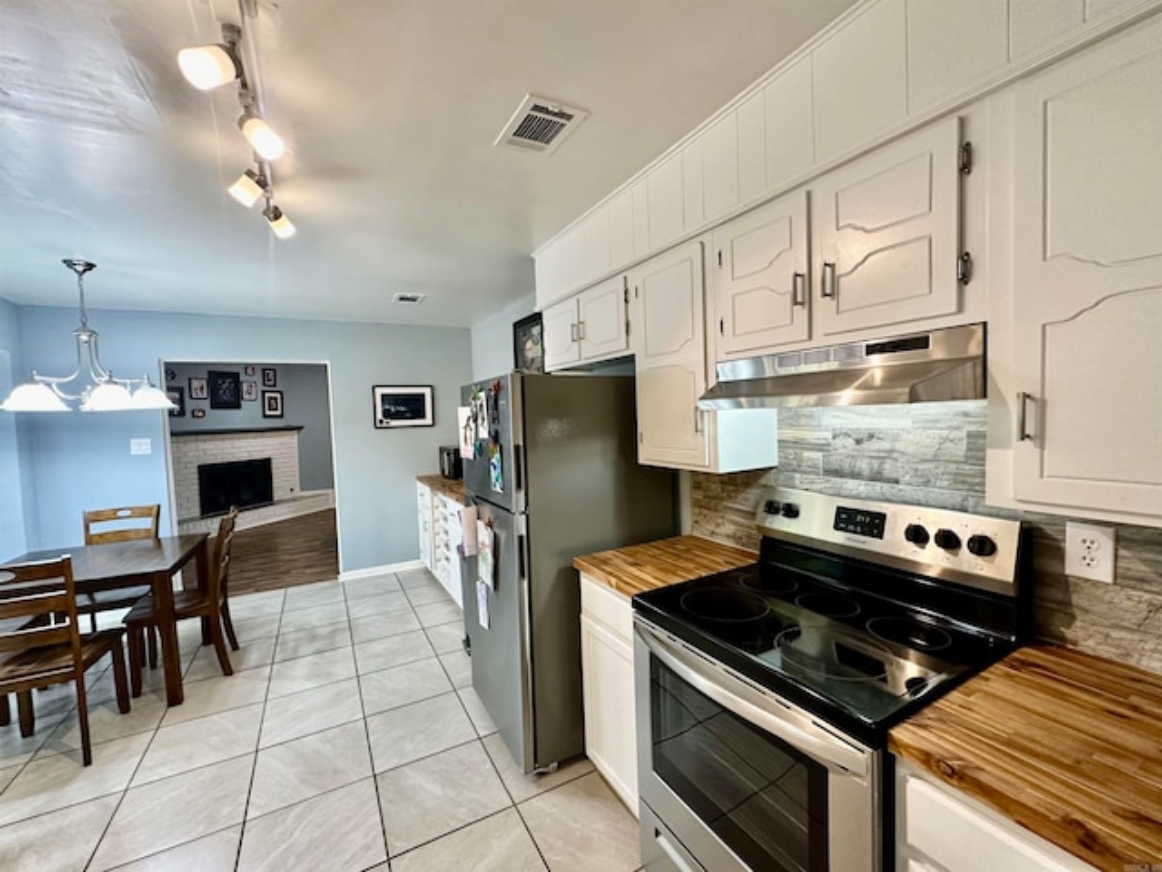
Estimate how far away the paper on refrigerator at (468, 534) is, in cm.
237.1
